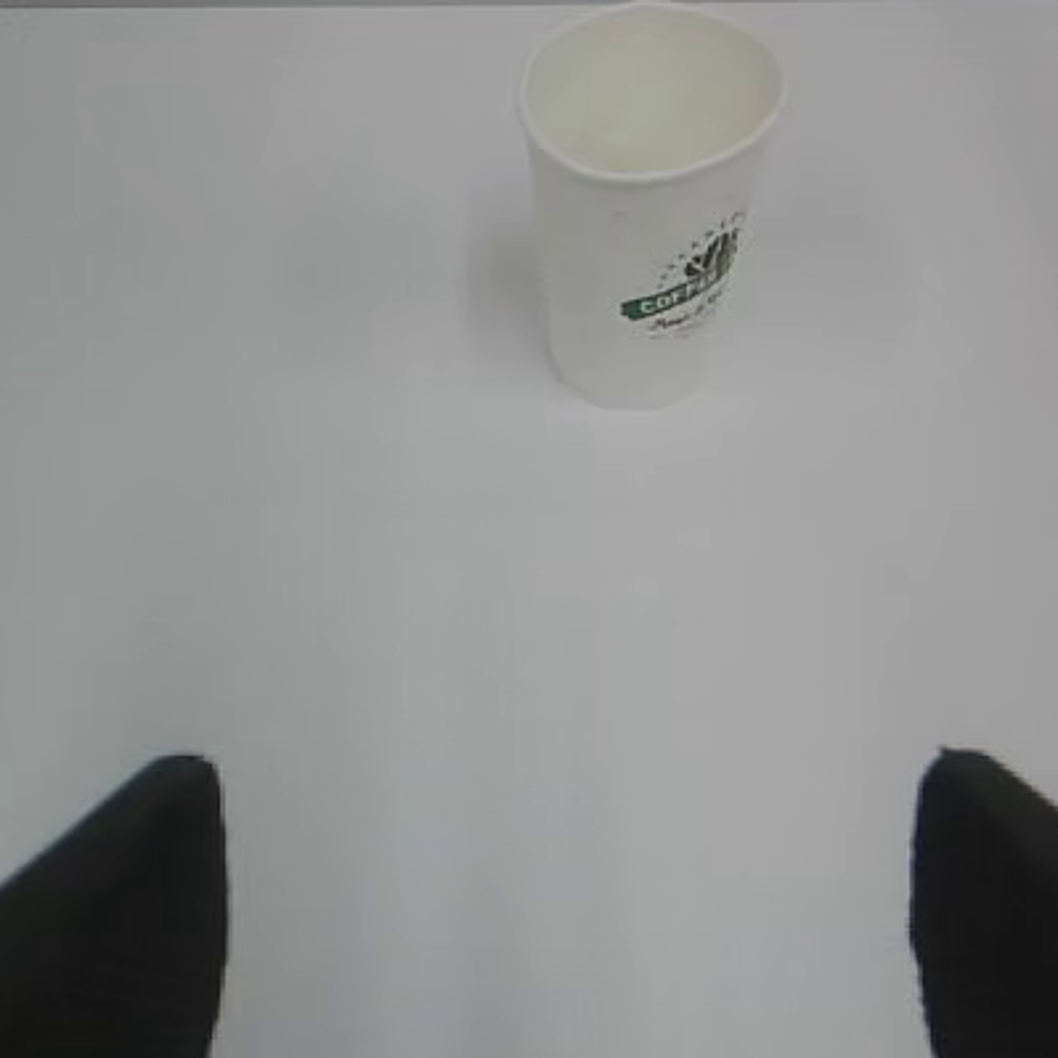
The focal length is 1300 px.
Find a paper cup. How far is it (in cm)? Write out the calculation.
Location: (645, 99)
Endpoints: (567, 380), (676, 6)
Span in the image = sqrt((676 - 567)^2 + (380 - 6)^2) = 390 px
Actual span ≈ 12.9 cm
Distance from the camera = focal length * actual span / span in the image = 1300 * 12.9 / 390 = 43.0 cm
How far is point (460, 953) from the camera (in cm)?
34.9
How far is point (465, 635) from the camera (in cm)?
41.1
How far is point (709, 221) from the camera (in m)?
0.400
